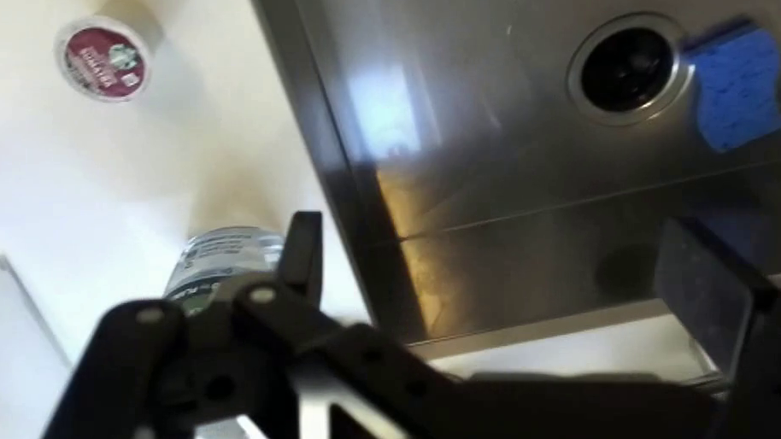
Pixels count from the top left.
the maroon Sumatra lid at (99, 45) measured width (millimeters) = 45
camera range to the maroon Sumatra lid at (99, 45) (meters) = 0.316
